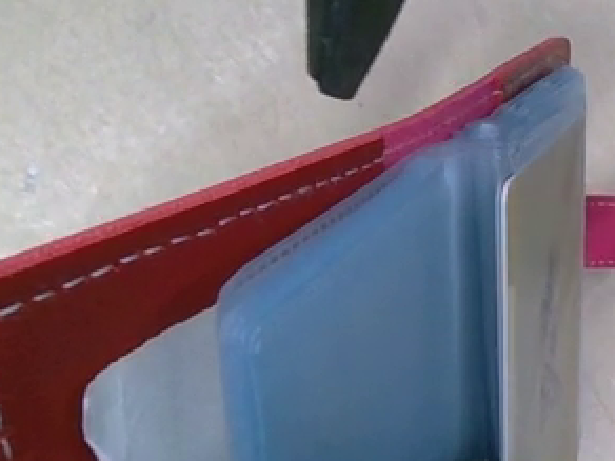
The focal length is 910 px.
**Say whether the surface at (169, 137) sits closer to the lens than the surface at (45, 331) does. True or false?**
False

**How far off is the surface at (137, 295) from whoever took this picture in centimetres?**
9.9 centimeters

**Is the distance from the camera to the surface at (1, 161) greater than the distance to the surface at (321, 249)? True or false?**
True

**How far off is the surface at (137, 295) from the surface at (1, 161) in centimetres?**
16.0 centimeters

**The surface at (319, 459) is how far from the surface at (169, 137) in centimetres?**
16.2 centimeters

**What's the camera depth reading for the surface at (45, 264) in centimetres?**
9.6 centimeters

